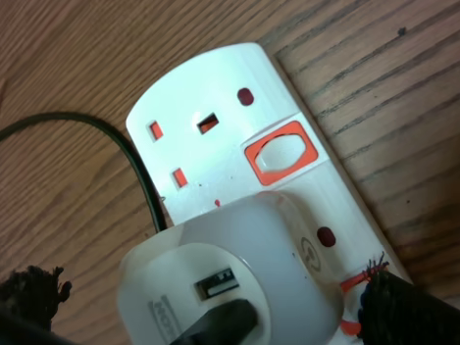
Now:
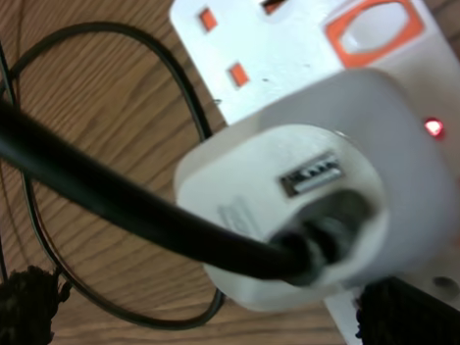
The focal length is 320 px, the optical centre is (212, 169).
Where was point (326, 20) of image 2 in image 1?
[245, 143]
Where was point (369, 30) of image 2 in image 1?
[277, 155]
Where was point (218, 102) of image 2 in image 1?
[162, 199]
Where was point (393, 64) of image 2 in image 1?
[295, 182]
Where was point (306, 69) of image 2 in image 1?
[231, 180]
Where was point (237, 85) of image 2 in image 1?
[179, 186]
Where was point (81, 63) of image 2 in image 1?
[52, 144]
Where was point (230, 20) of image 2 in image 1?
[173, 133]
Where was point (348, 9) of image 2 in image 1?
[261, 137]
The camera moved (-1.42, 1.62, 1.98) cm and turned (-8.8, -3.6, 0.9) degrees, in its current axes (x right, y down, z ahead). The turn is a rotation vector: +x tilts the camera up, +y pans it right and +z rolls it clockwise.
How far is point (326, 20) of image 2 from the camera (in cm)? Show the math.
Match in image 1: (245, 143)
Lens distortion: small
Without the rotation = (245, 143) rotated by (8.8, 3.6, -0.9) degrees = (266, 91)
Shift in y = 91 − 20 = 71 px
Pixels from centre = 91 − 169 = -78 px
Depth = (focal length × move down − pixels from centre × move ahead) / shift = (320 × 1.62 − (-78) × 1.98) / 71 = (518.4 − (-154.44)) / 71 = 672.84 / 71 = 9.5 cm
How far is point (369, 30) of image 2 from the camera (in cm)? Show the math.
Match in image 1: (277, 155)
Lens distortion: small
Without the rotation = (277, 155) rotated by (8.8, 3.6, -0.9) degrees = (299, 103)
Shift in y = 103 − 30 = 73 px
Pixels from centre = 103 − 169 = -66 px
Depth = (focal length × move down − pixels from centre × move ahead) / shift = (320 × 1.62 − (-66) × 1.98) / 73 = (518.4 − (-130.68)) / 73 = 649.08 / 73 = 8.9 cm
